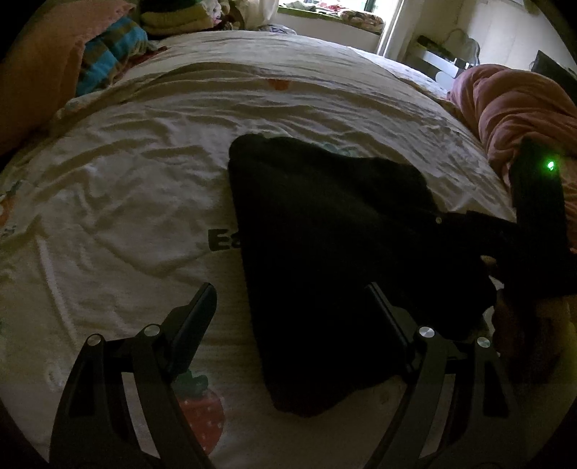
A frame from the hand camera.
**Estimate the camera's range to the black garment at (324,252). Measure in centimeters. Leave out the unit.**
14.2

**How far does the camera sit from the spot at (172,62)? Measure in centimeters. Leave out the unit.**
46.6

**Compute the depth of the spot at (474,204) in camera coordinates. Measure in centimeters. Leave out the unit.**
26.5

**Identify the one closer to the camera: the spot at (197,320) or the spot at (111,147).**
spot at (197,320)

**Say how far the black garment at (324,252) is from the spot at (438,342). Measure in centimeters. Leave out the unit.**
9.1

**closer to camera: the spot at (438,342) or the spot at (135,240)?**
spot at (438,342)

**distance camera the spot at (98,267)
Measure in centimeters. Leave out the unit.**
14.6

